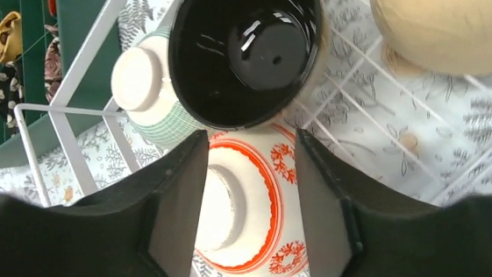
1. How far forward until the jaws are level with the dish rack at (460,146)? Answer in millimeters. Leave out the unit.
36
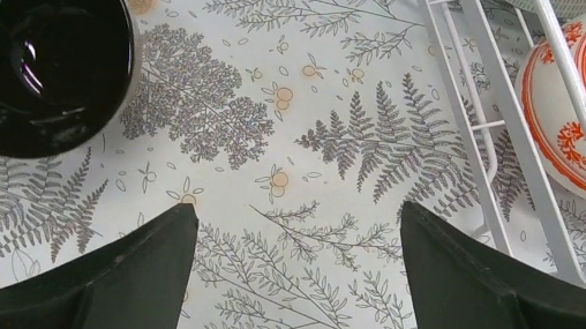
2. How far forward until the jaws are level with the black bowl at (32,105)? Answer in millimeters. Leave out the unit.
105
